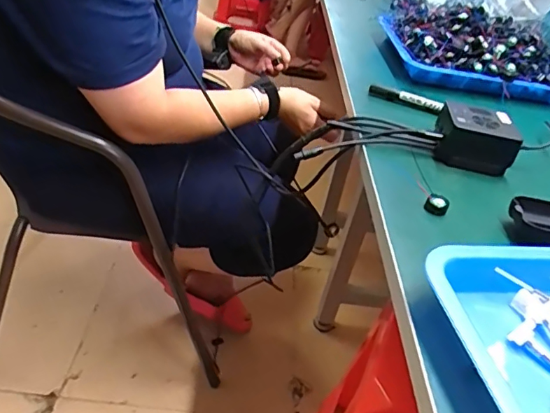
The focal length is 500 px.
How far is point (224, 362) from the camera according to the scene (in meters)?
1.158

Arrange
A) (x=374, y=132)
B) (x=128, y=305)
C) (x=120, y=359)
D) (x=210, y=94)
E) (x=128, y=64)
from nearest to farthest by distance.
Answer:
1. (x=374, y=132)
2. (x=128, y=64)
3. (x=210, y=94)
4. (x=120, y=359)
5. (x=128, y=305)

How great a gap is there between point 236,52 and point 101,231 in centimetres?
42.4

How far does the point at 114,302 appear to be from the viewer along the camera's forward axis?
130.4 centimetres

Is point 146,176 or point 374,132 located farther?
point 146,176

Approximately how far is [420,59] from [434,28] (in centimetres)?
6.3

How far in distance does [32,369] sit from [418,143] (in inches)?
39.29

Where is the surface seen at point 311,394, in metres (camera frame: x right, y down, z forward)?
(0.085, 0.435, 1.150)

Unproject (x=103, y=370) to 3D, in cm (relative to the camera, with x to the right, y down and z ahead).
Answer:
(-39.0, 37.4, 113.3)

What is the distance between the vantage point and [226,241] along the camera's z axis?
93.4cm

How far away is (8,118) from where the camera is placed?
73.5 cm

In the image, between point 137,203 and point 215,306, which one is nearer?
point 137,203

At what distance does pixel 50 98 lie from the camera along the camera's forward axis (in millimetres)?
826

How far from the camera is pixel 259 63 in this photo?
97.8 centimetres

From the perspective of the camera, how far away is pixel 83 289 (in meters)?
1.340

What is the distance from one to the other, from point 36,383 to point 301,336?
628mm

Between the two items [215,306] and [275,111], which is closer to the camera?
[275,111]

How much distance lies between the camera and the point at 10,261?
100.0cm

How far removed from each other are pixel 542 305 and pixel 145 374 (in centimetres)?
96.8

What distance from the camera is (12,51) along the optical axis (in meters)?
0.787

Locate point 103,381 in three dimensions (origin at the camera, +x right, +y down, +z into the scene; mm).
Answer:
(-383, 391, 1112)

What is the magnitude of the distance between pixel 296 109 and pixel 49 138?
38.4cm

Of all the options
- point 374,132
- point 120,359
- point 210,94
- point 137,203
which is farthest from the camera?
point 120,359
